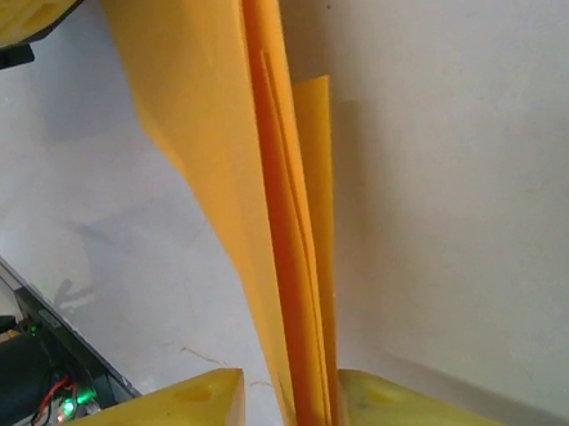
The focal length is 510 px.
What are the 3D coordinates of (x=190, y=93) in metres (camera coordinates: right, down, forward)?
(-0.024, -0.030, 0.127)

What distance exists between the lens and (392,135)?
8.7 centimetres

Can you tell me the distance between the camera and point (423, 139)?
0.082 m

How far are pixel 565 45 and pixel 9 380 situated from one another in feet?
1.361

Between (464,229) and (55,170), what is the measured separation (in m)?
0.223

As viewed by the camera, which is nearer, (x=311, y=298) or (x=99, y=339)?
(x=311, y=298)

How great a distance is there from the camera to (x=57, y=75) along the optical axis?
0.664ft

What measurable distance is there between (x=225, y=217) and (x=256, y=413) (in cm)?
7.7

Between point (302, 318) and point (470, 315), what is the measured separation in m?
0.030

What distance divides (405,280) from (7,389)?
0.371m

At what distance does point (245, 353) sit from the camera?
16.1 cm

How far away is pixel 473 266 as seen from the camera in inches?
3.29

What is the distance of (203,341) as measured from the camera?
0.185 meters

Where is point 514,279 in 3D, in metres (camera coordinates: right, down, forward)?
(0.036, 0.010, 0.079)

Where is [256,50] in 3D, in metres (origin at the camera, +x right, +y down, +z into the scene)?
(-0.004, -0.025, 0.076)

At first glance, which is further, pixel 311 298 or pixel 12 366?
pixel 12 366

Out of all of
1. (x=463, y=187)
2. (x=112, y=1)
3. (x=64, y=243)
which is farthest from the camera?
(x=64, y=243)

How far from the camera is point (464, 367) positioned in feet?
0.305

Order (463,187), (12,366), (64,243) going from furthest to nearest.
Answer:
(12,366)
(64,243)
(463,187)

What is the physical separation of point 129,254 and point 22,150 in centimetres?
12.9

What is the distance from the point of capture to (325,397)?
8.4 cm

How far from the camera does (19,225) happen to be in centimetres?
38.2

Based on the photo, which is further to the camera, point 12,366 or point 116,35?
point 12,366
